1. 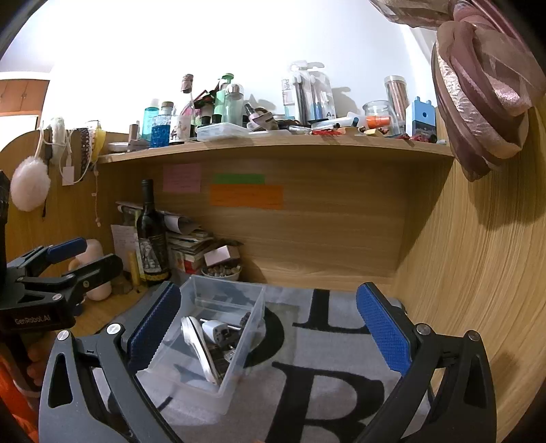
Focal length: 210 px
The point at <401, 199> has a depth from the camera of 435 millimetres.
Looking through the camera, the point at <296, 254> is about 544 millimetres away.
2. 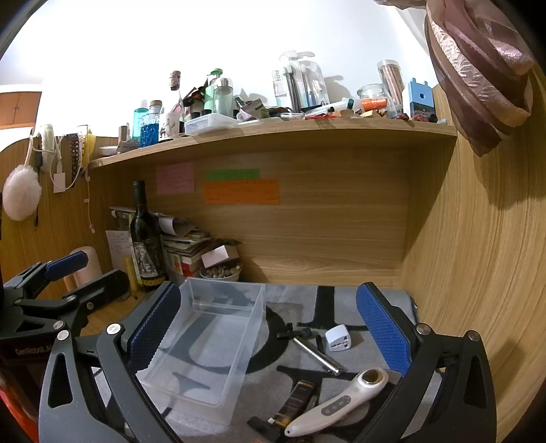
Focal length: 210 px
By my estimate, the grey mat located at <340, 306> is 404 millimetres from the camera.
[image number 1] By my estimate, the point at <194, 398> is 180 millimetres from the camera.
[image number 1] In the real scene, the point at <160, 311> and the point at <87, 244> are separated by 482 millimetres, point to point.
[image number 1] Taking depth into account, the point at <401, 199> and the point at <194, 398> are 558 millimetres apart.
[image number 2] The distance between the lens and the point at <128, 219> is 466 millimetres.
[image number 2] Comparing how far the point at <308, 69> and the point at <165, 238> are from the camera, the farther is the point at <165, 238>.
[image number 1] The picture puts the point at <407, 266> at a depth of 397 millimetres.
